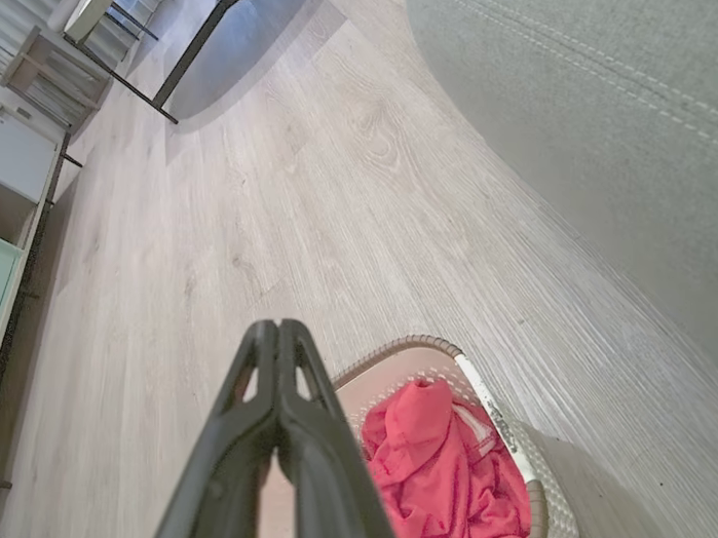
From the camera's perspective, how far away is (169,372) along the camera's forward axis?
1028 millimetres

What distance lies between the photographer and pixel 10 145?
218.3 cm

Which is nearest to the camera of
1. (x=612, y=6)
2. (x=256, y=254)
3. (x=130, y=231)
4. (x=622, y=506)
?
(x=612, y=6)

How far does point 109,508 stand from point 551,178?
1.015 metres

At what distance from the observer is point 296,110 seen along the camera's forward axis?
118.8 cm

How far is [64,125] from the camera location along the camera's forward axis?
3.334 meters

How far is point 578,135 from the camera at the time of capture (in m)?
0.289

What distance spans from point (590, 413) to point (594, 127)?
12.84 inches

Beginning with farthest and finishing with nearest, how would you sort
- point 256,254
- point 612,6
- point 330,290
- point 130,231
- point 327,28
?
point 130,231, point 327,28, point 256,254, point 330,290, point 612,6

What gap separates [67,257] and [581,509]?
2.093 metres

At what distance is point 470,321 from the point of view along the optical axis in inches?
24.90

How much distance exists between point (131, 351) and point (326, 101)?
0.757m

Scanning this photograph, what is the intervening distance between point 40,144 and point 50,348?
132.2cm

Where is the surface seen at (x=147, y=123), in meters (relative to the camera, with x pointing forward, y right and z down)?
(2.083, -0.918, -0.635)

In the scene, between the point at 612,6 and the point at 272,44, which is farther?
the point at 272,44

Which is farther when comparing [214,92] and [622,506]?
[214,92]

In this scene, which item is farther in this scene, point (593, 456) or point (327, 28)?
point (327, 28)

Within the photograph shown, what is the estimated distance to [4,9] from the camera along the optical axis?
120.66 inches

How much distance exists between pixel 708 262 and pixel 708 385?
0.839ft

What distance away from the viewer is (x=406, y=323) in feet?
2.266

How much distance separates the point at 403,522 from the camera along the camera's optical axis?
1.532 feet

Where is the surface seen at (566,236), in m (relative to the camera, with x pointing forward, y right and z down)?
(0.606, 0.225, -0.036)

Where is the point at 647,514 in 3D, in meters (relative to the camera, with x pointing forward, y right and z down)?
(0.452, 0.228, 0.197)
